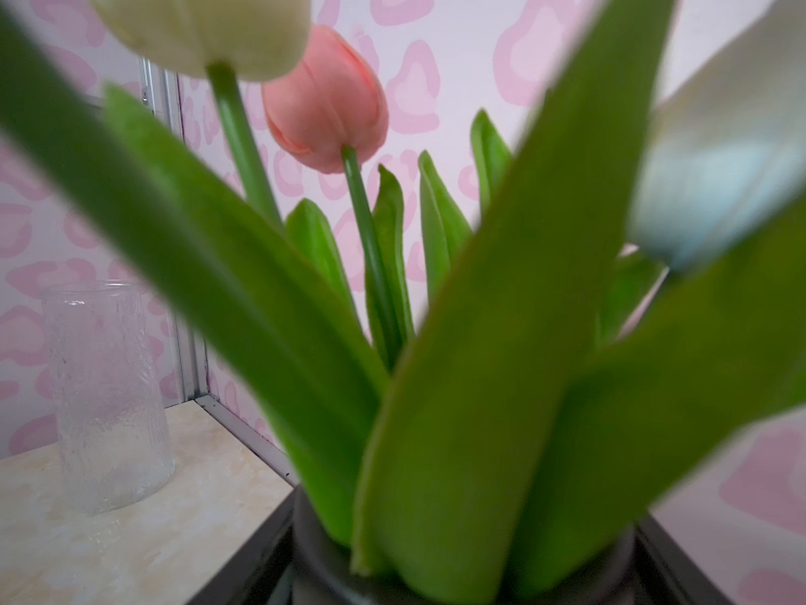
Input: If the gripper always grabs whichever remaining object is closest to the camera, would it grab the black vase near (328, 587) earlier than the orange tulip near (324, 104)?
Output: yes
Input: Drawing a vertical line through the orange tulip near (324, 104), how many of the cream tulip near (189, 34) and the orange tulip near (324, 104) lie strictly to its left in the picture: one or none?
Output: one
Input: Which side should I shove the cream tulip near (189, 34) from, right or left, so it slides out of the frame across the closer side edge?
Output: right
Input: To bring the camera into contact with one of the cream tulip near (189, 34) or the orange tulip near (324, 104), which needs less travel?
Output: the cream tulip
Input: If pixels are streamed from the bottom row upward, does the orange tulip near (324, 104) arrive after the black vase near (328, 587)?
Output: yes
